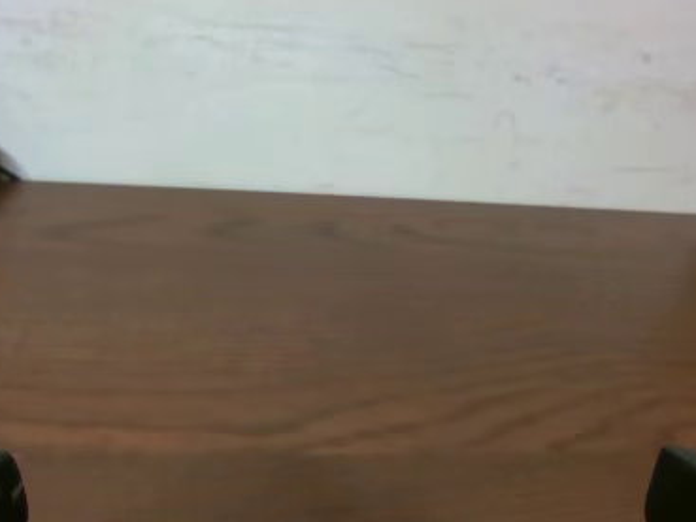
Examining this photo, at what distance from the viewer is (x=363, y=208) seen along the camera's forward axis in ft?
1.881

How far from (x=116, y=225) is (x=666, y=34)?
0.510 metres

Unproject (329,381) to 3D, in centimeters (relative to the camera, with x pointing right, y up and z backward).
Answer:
(-1.1, -7.0, -35.3)

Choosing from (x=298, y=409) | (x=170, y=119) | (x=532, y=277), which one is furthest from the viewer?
(x=170, y=119)

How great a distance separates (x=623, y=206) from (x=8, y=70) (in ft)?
1.936

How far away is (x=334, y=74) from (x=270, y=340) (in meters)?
0.269

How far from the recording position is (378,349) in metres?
0.384

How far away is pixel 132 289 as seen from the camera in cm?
41.8

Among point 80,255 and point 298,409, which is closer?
point 298,409

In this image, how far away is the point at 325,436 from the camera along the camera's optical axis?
31.4 cm

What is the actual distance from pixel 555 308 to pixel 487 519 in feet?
0.692

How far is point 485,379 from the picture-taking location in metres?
0.367

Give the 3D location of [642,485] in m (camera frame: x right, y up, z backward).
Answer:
(0.148, -0.113, -0.306)

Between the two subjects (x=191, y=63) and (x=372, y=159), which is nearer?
(x=191, y=63)

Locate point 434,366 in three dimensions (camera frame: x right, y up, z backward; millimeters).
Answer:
(53, -65, -375)

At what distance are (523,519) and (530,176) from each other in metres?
0.399

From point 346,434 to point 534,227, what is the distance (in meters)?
0.333

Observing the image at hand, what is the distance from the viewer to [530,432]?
331mm

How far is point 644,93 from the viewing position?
584mm

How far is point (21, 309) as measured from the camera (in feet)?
1.260

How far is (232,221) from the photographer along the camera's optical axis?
0.524 meters

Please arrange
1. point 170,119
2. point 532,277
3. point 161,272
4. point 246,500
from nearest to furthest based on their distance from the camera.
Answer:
point 246,500
point 161,272
point 532,277
point 170,119

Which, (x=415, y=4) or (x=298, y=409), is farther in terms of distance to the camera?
(x=415, y=4)
